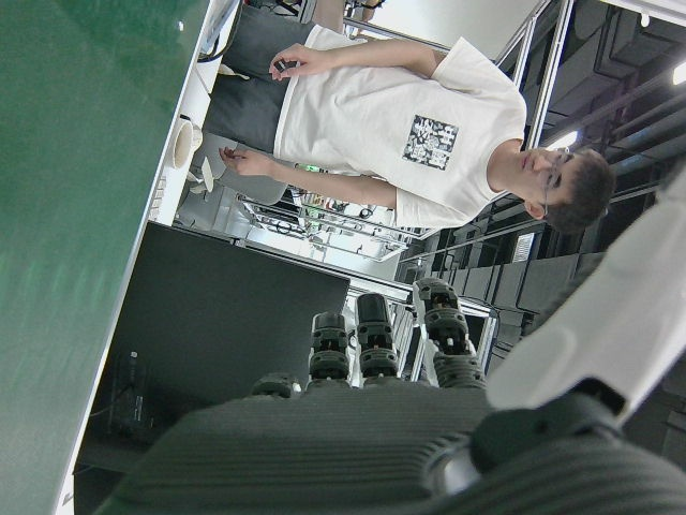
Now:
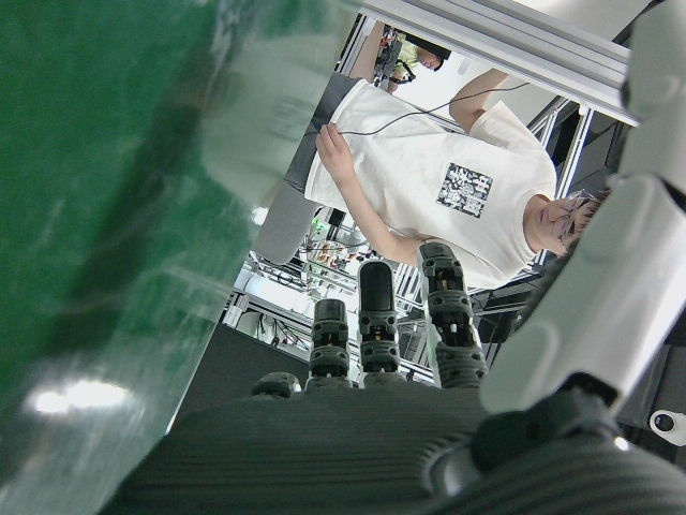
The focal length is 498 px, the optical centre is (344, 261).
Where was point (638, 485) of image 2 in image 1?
on the gripper
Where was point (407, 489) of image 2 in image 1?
on the gripper
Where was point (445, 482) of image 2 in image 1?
on the gripper
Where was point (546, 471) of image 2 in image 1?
on the gripper
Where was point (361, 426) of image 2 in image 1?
on the gripper
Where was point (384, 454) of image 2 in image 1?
on the gripper
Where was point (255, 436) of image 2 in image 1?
on the gripper
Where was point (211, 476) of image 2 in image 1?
on the gripper
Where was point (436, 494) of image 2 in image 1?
on the gripper
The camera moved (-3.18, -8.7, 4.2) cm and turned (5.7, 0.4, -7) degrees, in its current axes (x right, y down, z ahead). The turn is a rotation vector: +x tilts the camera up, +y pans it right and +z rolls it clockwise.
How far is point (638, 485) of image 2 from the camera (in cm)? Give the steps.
Match in image 1: it moves with the camera, so can't triangulate
Estimated depth ≈ 5.9 cm
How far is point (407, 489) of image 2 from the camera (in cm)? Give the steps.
Match in image 1: it moves with the camera, so can't triangulate
Estimated depth ≈ 6.9 cm
